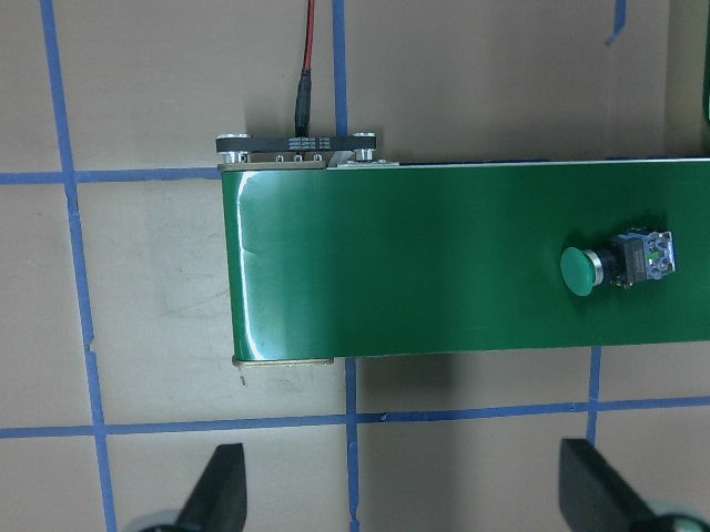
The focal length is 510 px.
Question: Rotating the image by a half turn, which half holds the green button at (578, 268), right or left?
Answer: left

Question: Of the two upright gridlines in a rule-of-thirds overlay, which one, right or left, is more distant from the green button at (578, 268)?
Answer: left

